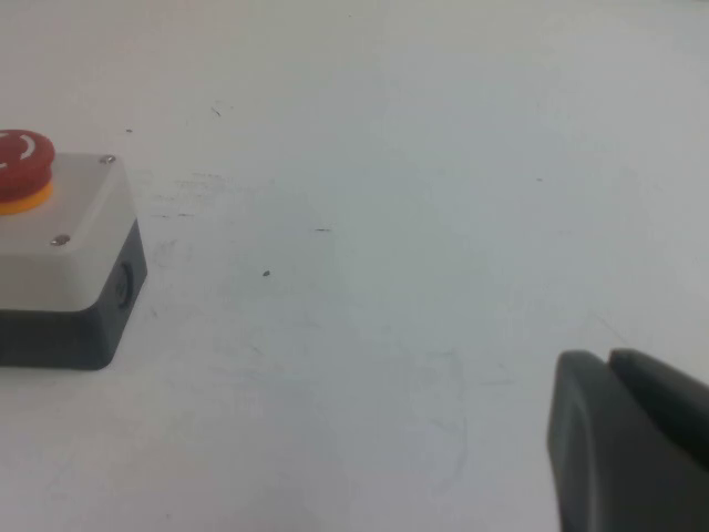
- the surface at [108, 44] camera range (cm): 54
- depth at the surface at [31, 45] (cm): 54
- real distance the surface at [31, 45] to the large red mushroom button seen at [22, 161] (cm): 34
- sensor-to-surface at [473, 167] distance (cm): 41
